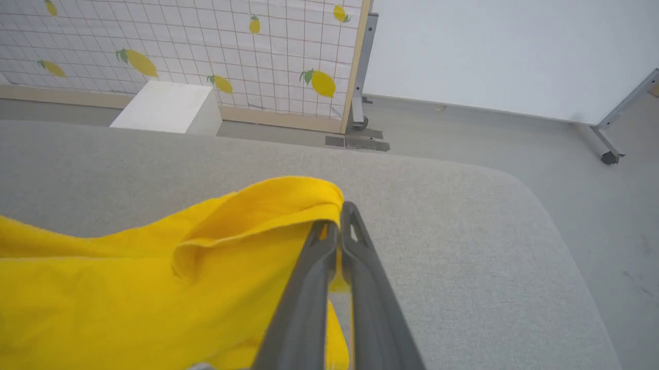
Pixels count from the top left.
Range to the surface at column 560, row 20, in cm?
Maybe 80.2 cm.
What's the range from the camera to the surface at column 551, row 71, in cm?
Roughly 94.1 cm.
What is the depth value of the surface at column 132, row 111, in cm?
I'd say 75.5 cm.
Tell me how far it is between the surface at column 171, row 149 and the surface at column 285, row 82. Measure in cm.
About 53.4 cm, straight-line.
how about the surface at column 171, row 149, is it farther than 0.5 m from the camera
No
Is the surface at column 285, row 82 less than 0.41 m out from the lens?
No
